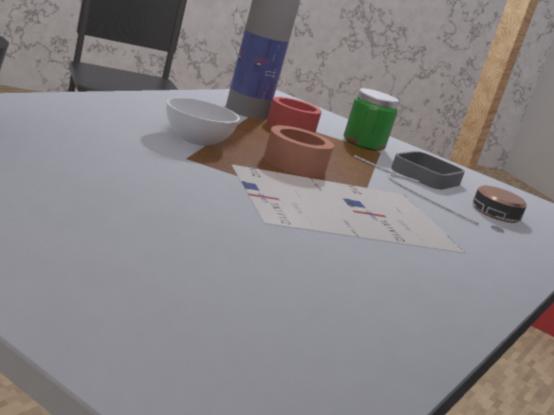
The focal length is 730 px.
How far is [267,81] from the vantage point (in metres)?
1.38

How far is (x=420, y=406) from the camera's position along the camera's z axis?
61.7 cm

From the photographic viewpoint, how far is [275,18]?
1337 mm

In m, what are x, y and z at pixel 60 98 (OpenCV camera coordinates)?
(-0.352, -0.178, 1.185)

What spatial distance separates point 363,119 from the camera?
1394 millimetres

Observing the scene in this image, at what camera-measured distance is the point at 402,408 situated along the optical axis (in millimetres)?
607

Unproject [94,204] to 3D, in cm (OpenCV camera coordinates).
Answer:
(-20.7, -0.4, 82.7)

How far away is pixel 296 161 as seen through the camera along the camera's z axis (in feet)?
3.71

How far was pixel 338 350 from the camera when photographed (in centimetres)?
66.9

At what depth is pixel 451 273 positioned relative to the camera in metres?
0.92

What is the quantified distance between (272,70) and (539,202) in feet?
1.86

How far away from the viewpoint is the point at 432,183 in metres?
1.28

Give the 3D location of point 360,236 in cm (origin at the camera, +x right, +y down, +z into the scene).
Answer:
(10.9, 3.8, 95.8)

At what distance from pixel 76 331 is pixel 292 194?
0.51m
